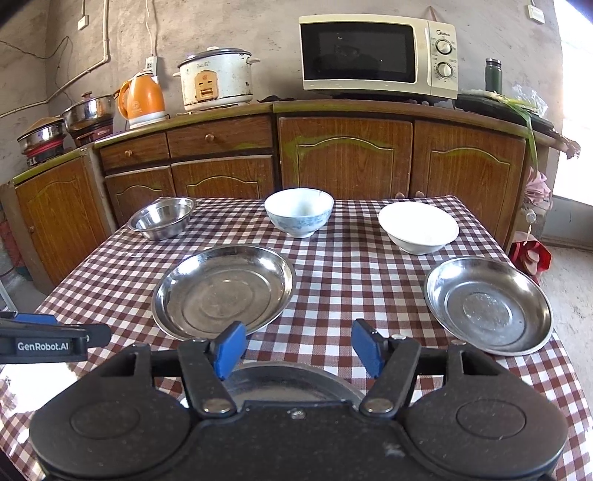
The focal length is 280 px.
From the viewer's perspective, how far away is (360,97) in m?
0.734

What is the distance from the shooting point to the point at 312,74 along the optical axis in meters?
0.678

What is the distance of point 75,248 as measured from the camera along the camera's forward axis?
0.954 meters

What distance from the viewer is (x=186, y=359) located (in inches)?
3.01

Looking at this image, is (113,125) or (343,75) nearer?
(343,75)

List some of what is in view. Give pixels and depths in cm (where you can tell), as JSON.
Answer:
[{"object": "orange kettle", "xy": [142, 98], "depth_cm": 84.2}, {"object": "microwave", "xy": [377, 55], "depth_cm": 60.3}, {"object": "blue-patterned bowl", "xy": [298, 211]}, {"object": "rice cooker", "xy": [217, 79], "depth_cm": 77.1}, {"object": "white bowl", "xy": [418, 225], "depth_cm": 50.8}, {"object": "steel bowl", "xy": [161, 218]}]

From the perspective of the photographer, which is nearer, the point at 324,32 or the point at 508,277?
the point at 508,277

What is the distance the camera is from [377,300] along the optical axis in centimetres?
38.0

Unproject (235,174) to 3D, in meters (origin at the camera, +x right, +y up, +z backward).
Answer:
(-0.196, 0.269, -0.835)

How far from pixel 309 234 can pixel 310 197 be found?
0.086m

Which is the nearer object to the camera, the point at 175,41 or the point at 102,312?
the point at 102,312

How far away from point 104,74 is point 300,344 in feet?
6.248

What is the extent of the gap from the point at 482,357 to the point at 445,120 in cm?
75.3

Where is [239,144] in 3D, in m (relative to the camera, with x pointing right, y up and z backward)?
(-0.178, 0.351, -0.779)

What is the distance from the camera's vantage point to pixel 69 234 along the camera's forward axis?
91.1 centimetres

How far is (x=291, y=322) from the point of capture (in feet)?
1.171

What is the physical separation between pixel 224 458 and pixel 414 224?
21.35 inches

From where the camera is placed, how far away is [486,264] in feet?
1.274
